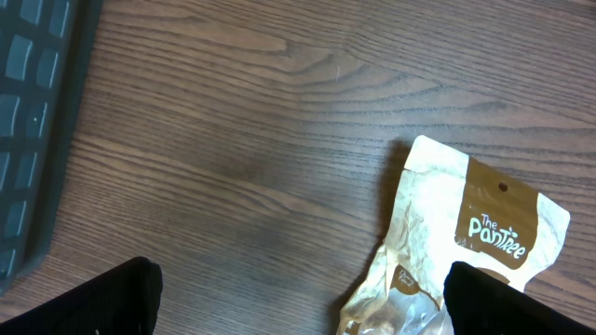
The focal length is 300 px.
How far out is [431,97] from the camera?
0.819 feet

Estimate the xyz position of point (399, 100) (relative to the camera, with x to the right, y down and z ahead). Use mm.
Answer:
(83, -57, 251)

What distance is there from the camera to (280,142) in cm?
25.6

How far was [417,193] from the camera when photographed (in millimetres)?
208

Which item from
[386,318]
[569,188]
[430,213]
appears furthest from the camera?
[569,188]

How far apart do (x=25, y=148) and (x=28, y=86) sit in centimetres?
4.2

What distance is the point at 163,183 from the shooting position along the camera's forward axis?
26.0cm

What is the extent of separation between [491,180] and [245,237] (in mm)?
196

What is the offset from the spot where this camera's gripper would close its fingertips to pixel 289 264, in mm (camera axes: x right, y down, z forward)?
(-8, 49, 163)

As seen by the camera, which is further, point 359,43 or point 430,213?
point 359,43

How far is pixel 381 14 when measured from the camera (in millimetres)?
249

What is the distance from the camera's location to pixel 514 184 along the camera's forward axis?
22.5cm

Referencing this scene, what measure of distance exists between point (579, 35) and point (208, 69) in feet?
1.003

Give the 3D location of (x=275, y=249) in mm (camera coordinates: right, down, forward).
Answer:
(-20, 70, 258)

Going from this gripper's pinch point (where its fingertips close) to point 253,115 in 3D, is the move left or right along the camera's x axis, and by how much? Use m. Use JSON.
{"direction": "left", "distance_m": 0.037}

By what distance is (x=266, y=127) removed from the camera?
0.256 m

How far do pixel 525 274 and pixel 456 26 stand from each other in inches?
7.98

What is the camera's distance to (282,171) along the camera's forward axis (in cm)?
25.6

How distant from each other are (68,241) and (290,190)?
0.202 metres

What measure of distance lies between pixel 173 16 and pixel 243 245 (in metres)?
0.204

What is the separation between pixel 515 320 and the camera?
0.066 meters

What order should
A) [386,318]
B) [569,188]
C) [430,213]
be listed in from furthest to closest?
[569,188] → [386,318] → [430,213]

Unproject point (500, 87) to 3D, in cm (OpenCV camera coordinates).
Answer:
(16.6, -6.7, 24.7)

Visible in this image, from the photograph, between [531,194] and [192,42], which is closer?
[531,194]

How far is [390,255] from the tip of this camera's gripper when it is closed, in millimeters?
160

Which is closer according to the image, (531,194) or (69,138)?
(531,194)

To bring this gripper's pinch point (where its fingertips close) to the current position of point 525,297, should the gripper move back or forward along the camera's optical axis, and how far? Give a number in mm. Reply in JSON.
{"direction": "back", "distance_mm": 25}
